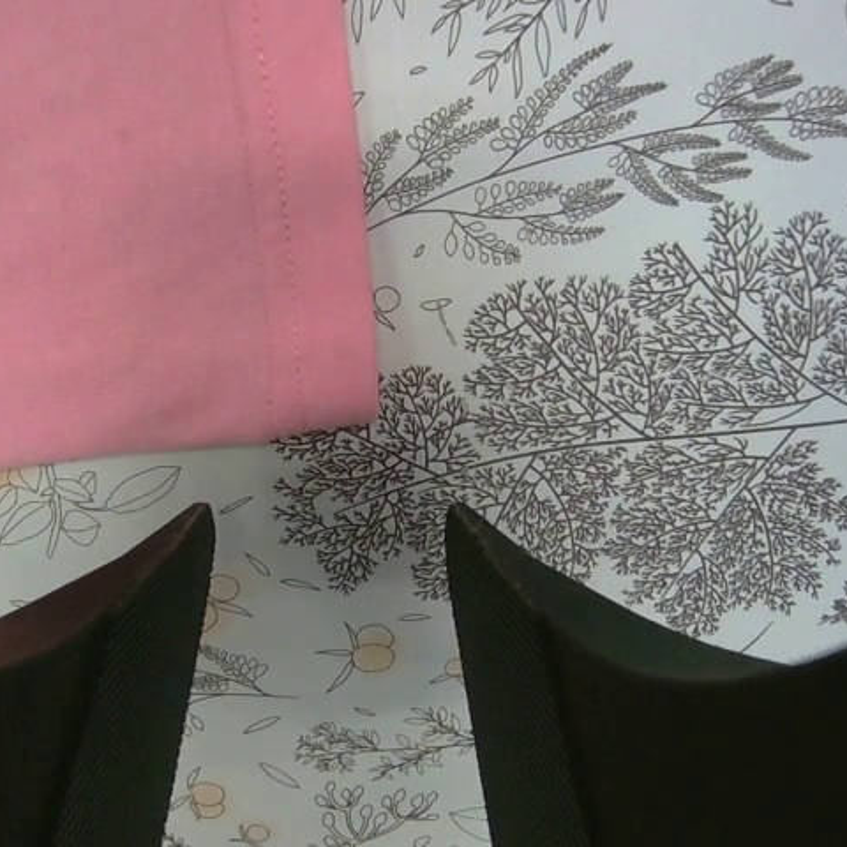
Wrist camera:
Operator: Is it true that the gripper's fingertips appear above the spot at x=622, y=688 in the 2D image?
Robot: yes
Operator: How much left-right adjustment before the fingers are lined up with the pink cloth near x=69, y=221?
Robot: left by 5.4 cm
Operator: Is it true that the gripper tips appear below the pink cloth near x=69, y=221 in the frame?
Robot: yes
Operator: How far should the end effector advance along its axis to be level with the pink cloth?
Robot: 4.4 cm
